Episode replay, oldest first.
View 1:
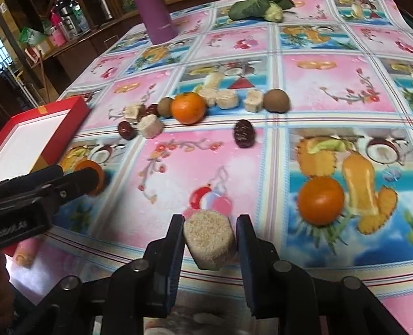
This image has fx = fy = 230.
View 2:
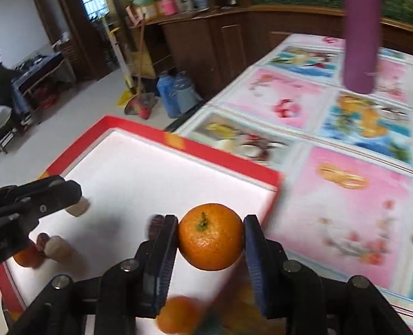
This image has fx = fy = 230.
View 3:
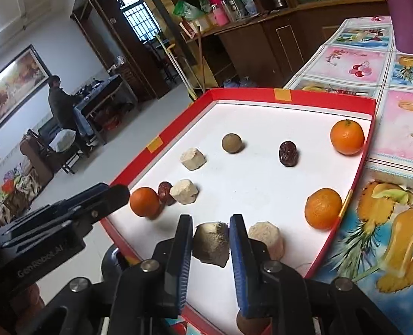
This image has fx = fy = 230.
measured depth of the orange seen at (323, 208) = 0.146m
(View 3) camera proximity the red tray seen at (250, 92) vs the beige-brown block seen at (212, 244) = the beige-brown block
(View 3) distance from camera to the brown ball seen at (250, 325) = 0.119m
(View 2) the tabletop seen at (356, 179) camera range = 0.200m
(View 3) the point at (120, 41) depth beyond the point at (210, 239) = 2.921m
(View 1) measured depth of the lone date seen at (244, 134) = 0.191m
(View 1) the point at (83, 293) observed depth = 0.063m
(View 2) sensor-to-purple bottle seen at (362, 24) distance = 0.223m
